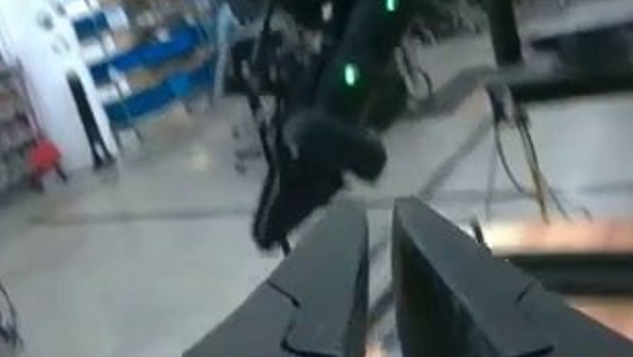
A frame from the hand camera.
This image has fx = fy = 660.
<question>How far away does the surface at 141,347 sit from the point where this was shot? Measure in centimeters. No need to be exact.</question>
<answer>Roughly 295 centimeters.</answer>
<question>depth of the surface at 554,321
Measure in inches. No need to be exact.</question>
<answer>Roughly 3 inches.</answer>
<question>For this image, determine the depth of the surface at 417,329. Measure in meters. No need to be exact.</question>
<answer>Roughly 0.09 meters.</answer>
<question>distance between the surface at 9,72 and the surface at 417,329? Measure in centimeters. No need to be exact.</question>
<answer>Roughly 617 centimeters.</answer>
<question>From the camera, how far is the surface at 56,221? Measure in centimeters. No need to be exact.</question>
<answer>Roughly 525 centimeters.</answer>
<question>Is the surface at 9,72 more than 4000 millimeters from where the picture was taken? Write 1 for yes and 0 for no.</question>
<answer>1</answer>
